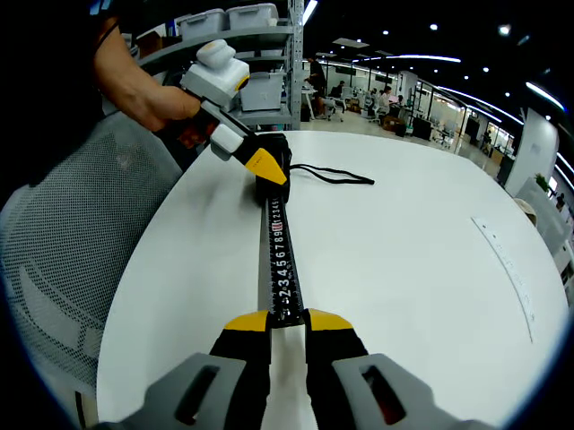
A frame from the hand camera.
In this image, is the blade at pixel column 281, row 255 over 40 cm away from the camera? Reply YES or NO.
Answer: NO
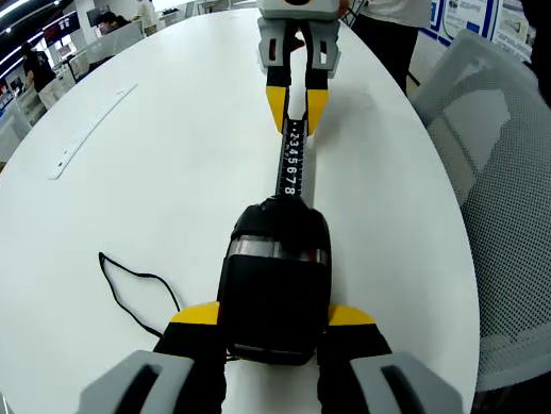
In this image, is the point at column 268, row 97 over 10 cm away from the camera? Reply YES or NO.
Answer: YES
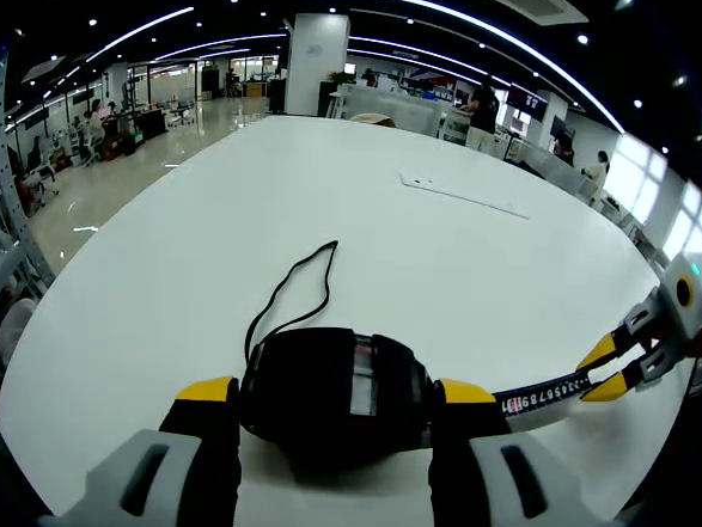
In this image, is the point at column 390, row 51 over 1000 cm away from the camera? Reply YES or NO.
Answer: NO
